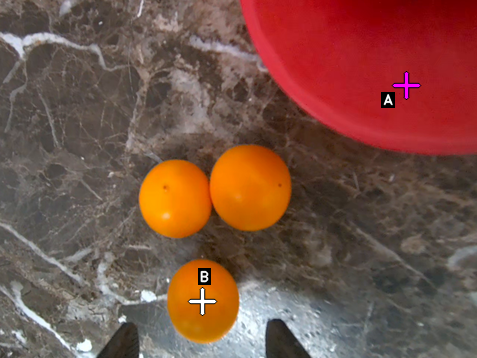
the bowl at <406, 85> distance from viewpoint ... 7cm
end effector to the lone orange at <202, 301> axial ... 1cm
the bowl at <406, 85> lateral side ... right
